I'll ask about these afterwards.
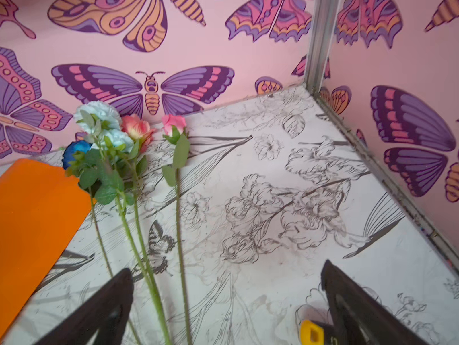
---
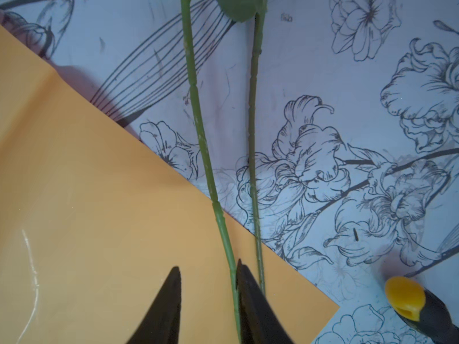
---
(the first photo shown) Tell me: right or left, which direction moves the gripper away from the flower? Right
